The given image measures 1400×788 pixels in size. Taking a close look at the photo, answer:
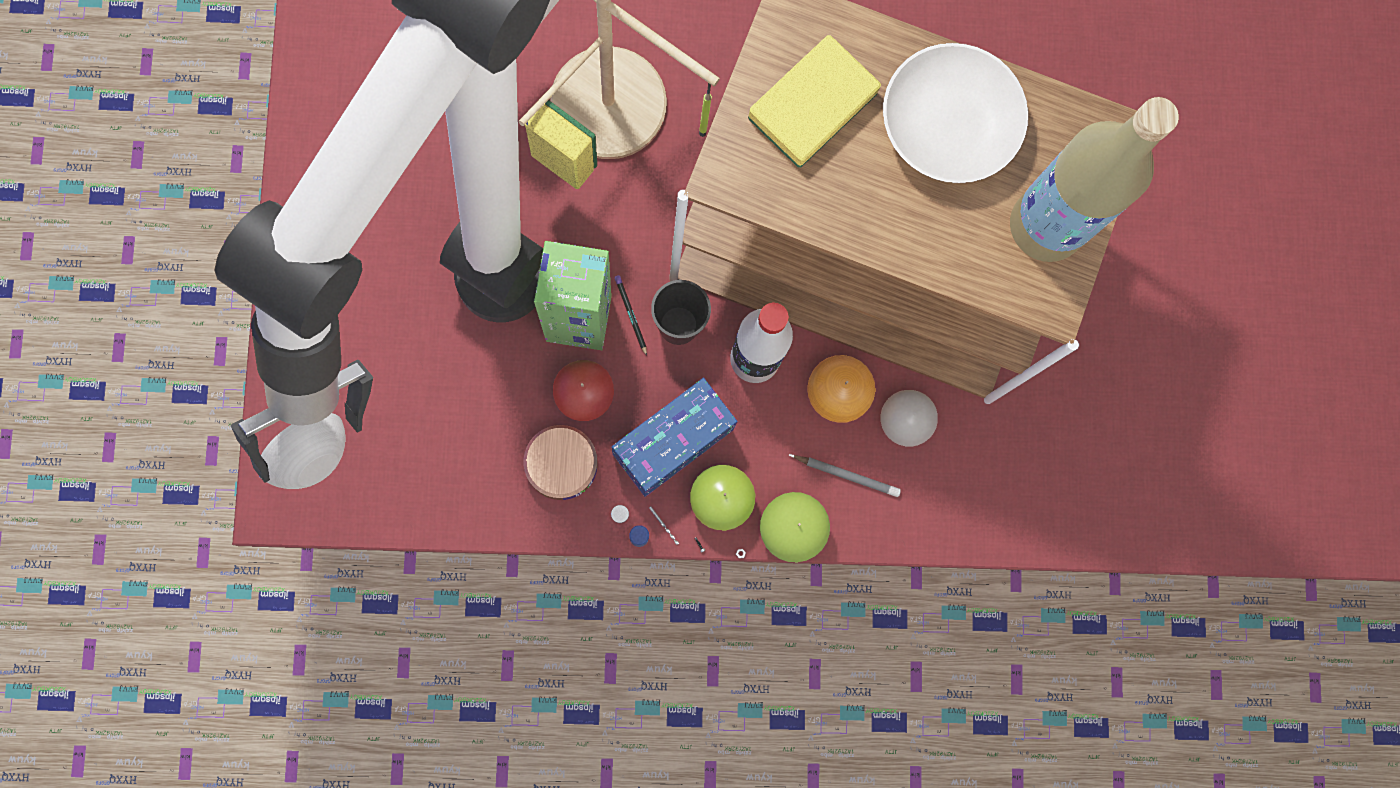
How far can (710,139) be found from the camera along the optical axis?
4.588 ft

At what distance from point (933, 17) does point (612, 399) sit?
636mm

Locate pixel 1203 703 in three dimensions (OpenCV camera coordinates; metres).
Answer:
(0.854, 0.525, 2.412)

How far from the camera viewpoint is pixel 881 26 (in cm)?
142.6

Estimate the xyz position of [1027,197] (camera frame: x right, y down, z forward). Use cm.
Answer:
(30.8, -18.5, 133.9)

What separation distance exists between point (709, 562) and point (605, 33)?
1.120 metres

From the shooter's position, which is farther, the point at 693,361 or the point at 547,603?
the point at 547,603

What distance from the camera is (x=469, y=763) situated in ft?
7.677

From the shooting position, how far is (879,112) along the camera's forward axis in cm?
141.1

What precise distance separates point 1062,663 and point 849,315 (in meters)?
0.990

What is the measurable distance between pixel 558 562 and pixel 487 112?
1322 mm

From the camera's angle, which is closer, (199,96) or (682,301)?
(682,301)

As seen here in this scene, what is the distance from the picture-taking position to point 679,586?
240.3 cm

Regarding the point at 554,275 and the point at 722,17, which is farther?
the point at 722,17

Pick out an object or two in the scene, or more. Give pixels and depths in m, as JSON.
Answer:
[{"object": "box", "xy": [674, 437], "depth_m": 1.611}, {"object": "cylinder", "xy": [639, 536], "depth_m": 1.628}]

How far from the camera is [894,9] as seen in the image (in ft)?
5.870

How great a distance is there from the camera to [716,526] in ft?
5.331

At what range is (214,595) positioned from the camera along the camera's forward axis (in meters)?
2.365
